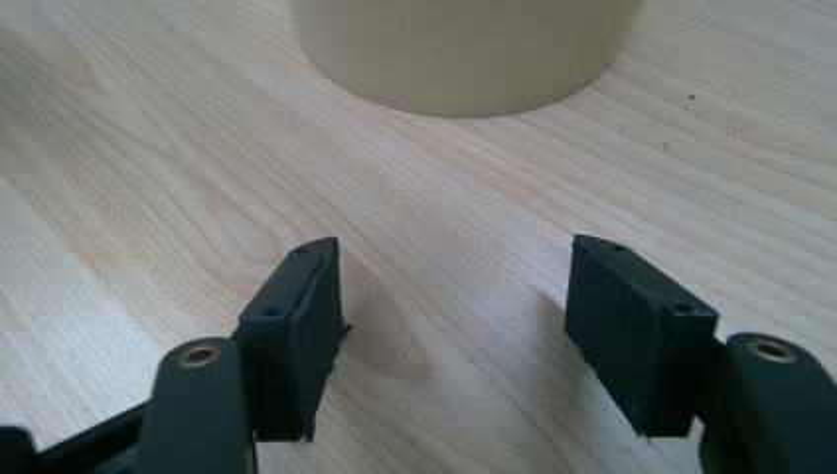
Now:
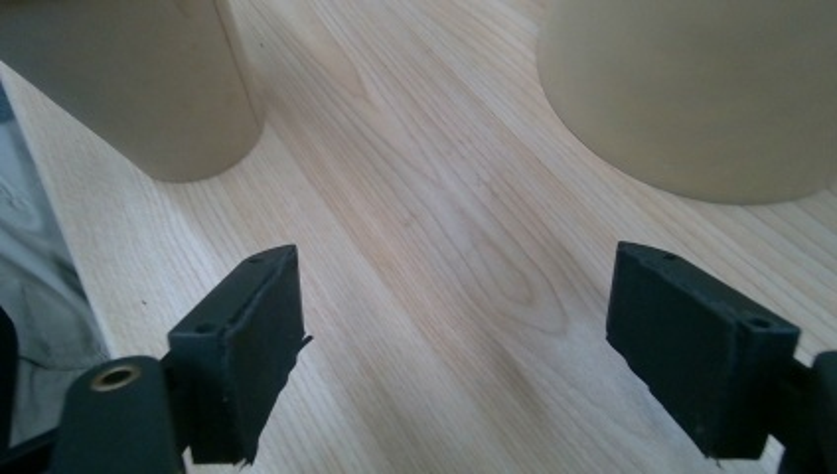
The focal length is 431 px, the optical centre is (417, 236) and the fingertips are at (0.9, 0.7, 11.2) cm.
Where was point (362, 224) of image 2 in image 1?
[75, 216]
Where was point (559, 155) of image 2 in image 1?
[315, 102]
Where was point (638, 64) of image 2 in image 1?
out of view
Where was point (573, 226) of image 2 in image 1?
[329, 169]
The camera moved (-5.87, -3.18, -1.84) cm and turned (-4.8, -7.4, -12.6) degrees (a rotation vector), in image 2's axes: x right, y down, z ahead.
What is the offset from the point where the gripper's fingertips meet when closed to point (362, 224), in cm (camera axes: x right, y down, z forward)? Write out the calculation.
Same point in image 1: (75, 216)
Lens distortion: small
With the camera's turn undone = (75, 216) rotated by (4.8, 7.4, 12.6) degrees = (169, 120)
Disparity in x = 169 - 362 = -193 px
Pixels from centre = 169 - 417 = -248 px
Depth = (focal length * move right - pixels from centre * move ahead) / disparity = (431 * (-5.87) - (-248) * (-1.84)) / (-193) = (-2529.97 - 456.32) / (-193) = -2986.29 / (-193) = 15.5 cm
Right of the camera = (x - centre x) * depth / focal length = (362 - 417) * 15.5 / 431 = -2.0 cm
Down from the camera = (y - centre y) * depth / focal length = (224 - 236) * 15.5 / 431 = -0.4 cm
Offset = (right, down, depth) - fingertips = (-2.0, -0.4, 15.5) - (0.9, 0.7, 11.2) = (-2.9, -1.1, 4.3) cm
Would the fingertips close on that exact spot? no
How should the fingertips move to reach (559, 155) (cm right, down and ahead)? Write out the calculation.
Same point in image 1: (315, 102)
Lens distortion: small
With the camera's turn undone = (315, 102) rotated by (4.8, 7.4, 12.6) degrees = (405, 51)
Disparity in x = 405 - 559 = -154 px
Pixels from centre = 405 - 417 = -12 px
Depth = (focal length * move right - pixels from centre * move ahead) / disparity = (431 * (-5.87) - (-12) * (-1.84)) / (-154) = (-2529.97 - 22.08) / (-154) = -2552.05 / (-154) = 16.6 cm
Right of the camera = (x - centre x) * depth / focal length = (559 - 417) * 16.6 / 431 = 5.5 cm
Down from the camera = (y - centre y) * depth / focal length = (155 - 236) * 16.6 / 431 = -3.1 cm
Offset = (right, down, depth) - fingertips = (5.5, -3.1, 16.6) - (0.9, 0.7, 11.2) = (4.6, -3.8, 5.4) cm
Would the fingertips close on that exact spot? no
